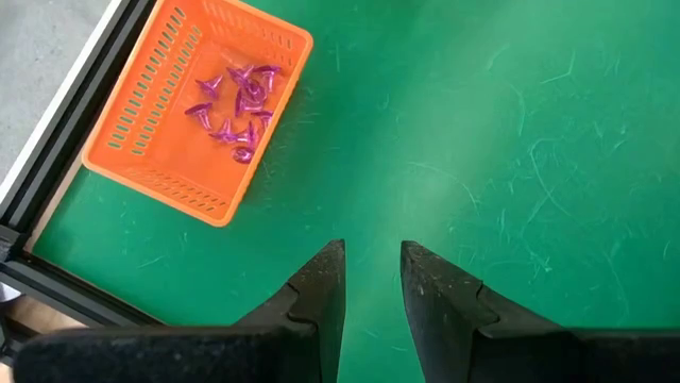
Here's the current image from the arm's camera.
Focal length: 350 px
measured depth of the spot at pixel x=578, y=56 ... 0.312 meters
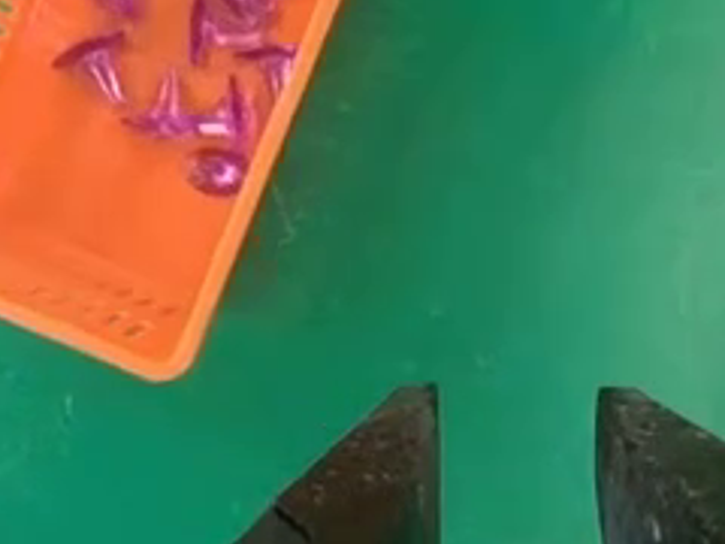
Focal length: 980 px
measured depth of the spot at pixel x=164, y=64 ... 0.302 meters
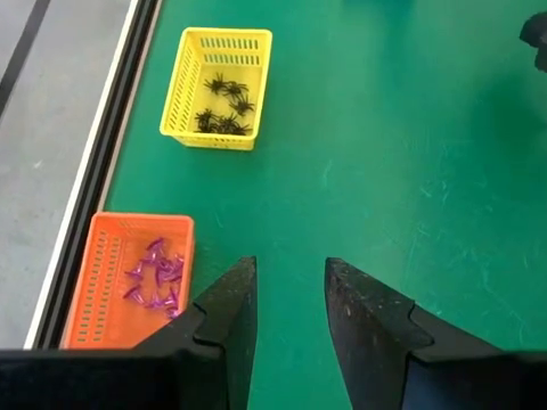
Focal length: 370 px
measured depth of the spot at pixel x=351, y=234 ... 0.425 meters
